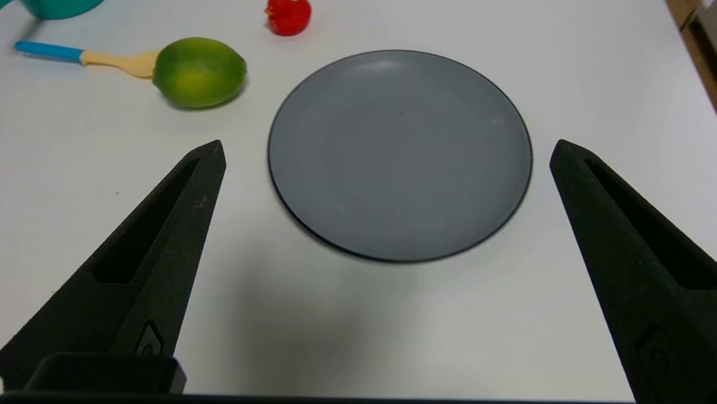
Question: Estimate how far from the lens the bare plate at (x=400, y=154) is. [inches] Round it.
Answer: 15 inches

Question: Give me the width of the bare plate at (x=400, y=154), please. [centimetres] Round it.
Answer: 22 centimetres

